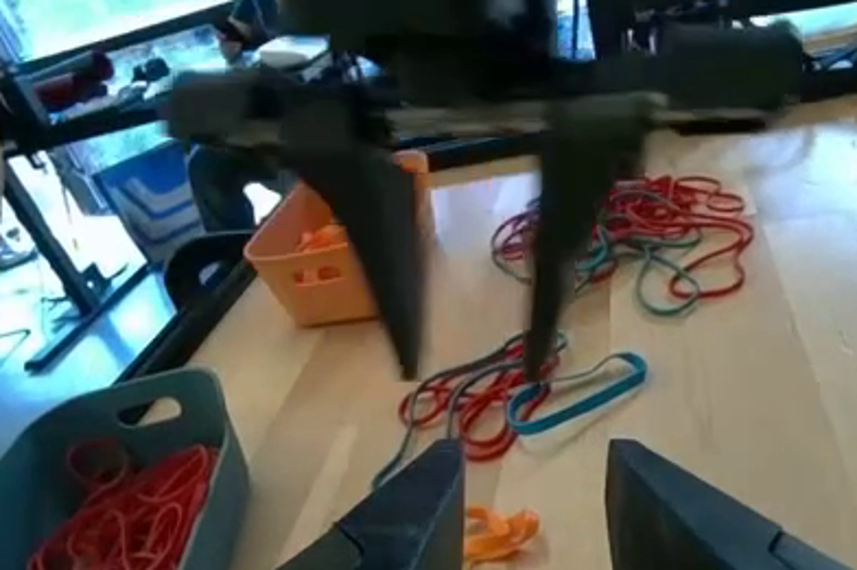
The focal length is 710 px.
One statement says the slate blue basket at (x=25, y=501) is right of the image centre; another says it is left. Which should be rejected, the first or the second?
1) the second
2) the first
2
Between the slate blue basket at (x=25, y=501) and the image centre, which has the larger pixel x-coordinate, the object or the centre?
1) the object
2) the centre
2
